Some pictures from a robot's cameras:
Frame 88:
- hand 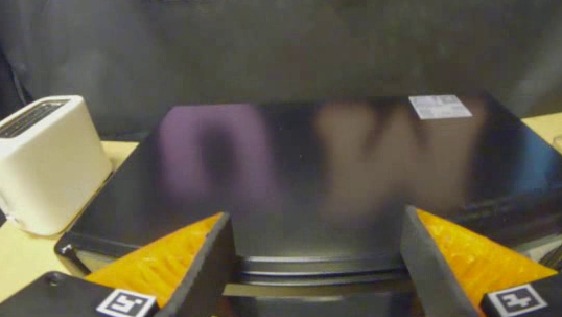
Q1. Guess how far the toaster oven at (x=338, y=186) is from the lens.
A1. about 19.8 centimeters

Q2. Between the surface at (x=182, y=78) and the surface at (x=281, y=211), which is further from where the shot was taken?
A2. the surface at (x=182, y=78)

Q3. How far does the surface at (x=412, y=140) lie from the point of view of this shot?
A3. about 23.1 centimeters

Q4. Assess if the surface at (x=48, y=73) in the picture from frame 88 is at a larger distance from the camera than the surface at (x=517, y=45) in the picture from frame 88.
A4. yes

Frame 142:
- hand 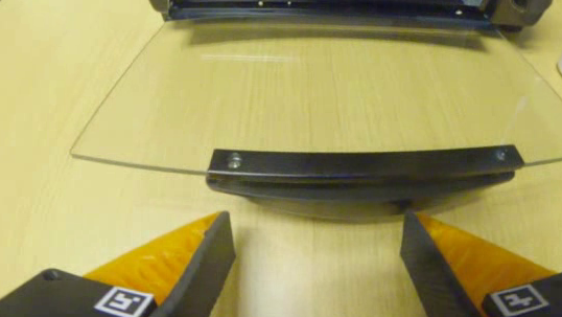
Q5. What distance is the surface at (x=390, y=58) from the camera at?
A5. about 21.0 centimeters

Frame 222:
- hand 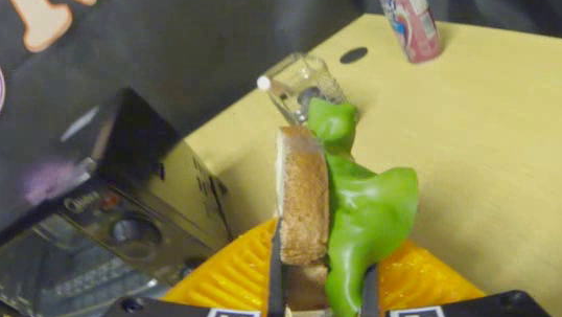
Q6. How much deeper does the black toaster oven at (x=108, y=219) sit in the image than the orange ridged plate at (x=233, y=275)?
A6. about 9.8 centimeters

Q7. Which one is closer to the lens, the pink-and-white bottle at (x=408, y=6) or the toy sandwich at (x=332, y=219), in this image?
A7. the toy sandwich

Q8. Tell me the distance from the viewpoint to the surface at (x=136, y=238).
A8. about 21.6 centimeters

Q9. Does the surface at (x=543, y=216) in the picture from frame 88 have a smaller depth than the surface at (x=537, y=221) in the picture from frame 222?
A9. yes

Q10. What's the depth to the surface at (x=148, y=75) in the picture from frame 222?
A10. about 60.8 centimeters

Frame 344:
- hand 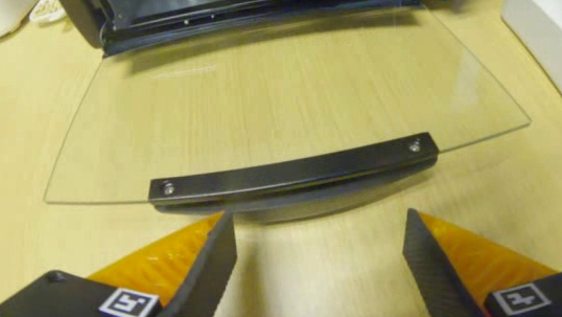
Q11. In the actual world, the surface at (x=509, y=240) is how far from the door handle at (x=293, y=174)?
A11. about 11.8 centimeters

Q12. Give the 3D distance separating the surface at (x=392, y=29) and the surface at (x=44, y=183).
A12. about 27.8 centimeters

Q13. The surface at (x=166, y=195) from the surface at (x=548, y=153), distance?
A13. about 20.5 centimeters

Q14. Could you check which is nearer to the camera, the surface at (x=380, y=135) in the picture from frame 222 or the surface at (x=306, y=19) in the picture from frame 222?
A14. the surface at (x=380, y=135) in the picture from frame 222

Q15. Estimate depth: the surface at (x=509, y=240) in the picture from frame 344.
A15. about 14.4 centimeters

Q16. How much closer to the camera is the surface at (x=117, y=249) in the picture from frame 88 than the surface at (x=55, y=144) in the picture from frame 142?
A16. 3.0 centimeters

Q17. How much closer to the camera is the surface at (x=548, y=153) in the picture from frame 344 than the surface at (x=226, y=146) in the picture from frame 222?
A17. 39.2 centimeters

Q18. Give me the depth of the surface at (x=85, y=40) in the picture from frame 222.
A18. about 52.8 centimeters

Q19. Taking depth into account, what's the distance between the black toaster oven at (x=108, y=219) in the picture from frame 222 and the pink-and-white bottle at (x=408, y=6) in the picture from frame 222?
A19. about 40.1 centimeters

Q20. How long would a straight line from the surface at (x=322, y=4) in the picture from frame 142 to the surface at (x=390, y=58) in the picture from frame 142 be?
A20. about 6.2 centimeters

